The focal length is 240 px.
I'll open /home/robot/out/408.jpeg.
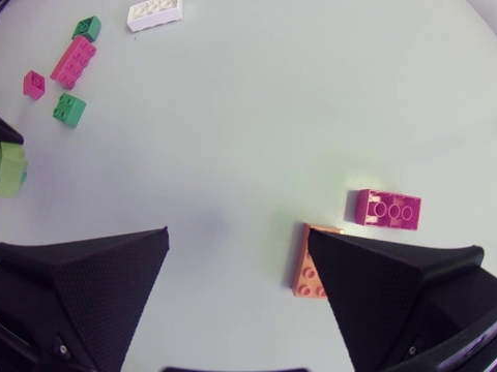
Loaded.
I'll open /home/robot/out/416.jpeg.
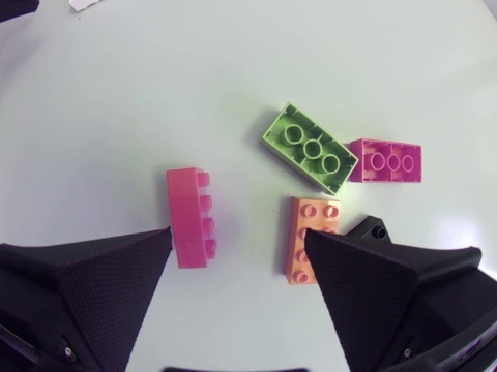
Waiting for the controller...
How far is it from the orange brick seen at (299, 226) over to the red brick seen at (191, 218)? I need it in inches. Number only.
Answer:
2.8
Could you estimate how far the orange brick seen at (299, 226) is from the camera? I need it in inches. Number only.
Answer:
6.1
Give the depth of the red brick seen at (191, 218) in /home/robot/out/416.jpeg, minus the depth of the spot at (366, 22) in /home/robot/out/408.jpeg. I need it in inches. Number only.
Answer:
-2.9
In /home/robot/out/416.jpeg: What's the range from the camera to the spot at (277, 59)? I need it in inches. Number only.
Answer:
6.6
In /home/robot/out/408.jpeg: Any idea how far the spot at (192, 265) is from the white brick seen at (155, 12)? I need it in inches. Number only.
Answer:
10.6
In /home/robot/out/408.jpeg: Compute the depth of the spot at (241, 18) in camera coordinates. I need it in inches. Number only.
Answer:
8.4
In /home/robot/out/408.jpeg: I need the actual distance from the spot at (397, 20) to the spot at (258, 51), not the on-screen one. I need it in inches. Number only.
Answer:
8.4
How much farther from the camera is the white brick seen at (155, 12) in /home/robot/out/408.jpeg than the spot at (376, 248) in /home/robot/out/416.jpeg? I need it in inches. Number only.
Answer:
5.0
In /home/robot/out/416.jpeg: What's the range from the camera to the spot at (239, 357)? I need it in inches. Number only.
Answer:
7.0
